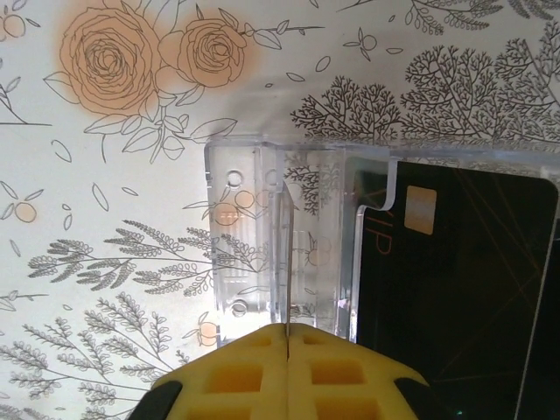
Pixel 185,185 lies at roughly 15 cm from the camera.
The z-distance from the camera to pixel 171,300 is 16 cm.
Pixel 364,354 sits 7 cm from the camera.
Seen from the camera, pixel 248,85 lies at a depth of 14 cm.
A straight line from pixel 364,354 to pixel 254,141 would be 10 cm long.
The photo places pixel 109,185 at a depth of 15 cm.
